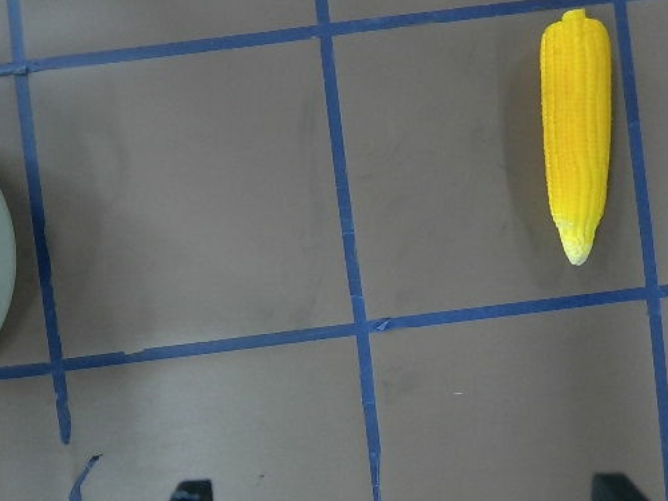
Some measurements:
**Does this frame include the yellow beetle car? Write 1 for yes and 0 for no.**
0

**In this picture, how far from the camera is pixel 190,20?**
Roughly 495 millimeters.

